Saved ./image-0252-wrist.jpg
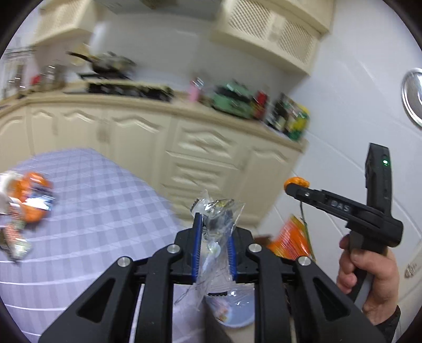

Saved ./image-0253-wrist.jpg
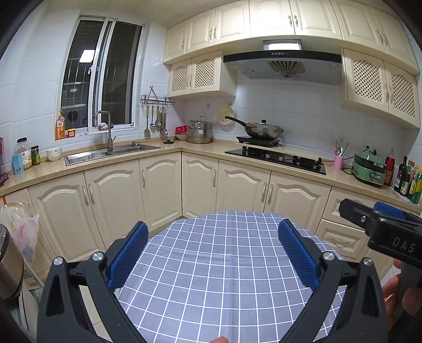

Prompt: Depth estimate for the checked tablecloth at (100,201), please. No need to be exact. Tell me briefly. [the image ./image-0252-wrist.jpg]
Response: Roughly 24 cm from the viewpoint.

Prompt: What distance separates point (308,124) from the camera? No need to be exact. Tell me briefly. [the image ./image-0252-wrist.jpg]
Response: About 93 cm.

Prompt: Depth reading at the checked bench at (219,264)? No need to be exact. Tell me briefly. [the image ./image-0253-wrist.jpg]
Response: Somewhere near 35 cm.

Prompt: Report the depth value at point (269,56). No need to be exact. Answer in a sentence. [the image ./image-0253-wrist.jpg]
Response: It's 85 cm away.

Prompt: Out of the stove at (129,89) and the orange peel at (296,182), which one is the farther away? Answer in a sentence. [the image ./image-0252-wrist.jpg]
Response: The more distant is the stove.

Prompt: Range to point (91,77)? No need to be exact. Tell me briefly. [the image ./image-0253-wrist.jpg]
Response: Depth: 106 cm.

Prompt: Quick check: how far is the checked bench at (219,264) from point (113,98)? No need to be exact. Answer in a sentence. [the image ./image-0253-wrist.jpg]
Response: I get 181 cm.

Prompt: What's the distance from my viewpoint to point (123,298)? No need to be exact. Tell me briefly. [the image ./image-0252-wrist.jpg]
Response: 4 cm, roughly.

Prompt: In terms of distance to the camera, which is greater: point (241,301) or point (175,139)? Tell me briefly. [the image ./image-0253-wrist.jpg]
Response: Point (175,139).

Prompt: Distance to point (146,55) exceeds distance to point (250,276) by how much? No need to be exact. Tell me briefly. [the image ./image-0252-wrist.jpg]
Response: 96 cm farther.

